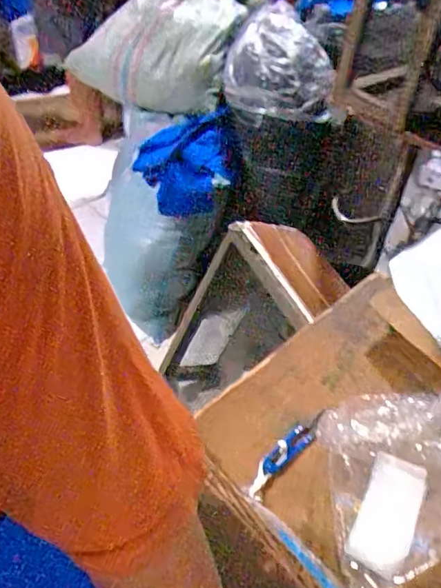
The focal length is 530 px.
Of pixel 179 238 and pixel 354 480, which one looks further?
pixel 179 238

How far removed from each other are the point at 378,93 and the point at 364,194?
0.333m

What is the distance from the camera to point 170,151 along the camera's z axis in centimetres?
159.0

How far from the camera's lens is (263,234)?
1.326 meters

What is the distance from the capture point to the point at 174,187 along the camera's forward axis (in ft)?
5.259

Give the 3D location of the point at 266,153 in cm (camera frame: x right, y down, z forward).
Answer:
(15.2, -46.0, 173.5)

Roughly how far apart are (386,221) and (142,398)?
5.004ft

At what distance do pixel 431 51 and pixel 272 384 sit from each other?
3.684 ft

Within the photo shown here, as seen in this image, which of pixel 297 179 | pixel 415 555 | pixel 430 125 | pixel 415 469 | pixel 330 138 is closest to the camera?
pixel 415 555

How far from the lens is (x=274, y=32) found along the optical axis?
5.102ft

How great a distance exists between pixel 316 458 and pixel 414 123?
1.117 metres

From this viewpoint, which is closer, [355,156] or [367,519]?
[367,519]

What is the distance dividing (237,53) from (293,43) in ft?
0.676

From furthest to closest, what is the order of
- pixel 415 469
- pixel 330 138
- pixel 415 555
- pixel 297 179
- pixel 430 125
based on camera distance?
pixel 297 179 > pixel 330 138 > pixel 430 125 > pixel 415 469 > pixel 415 555

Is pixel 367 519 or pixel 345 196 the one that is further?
pixel 345 196

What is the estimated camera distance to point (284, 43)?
153.4 cm

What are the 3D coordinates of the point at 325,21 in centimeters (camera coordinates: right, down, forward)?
(35.2, -91.3, 178.2)

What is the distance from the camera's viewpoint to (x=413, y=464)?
659mm

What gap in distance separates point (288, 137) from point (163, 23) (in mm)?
632

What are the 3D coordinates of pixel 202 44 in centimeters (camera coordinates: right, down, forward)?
(-5.9, -82.9, 177.2)

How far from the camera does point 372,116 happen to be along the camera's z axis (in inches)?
58.66

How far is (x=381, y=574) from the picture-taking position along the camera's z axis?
58.5cm

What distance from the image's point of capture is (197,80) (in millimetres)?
1831
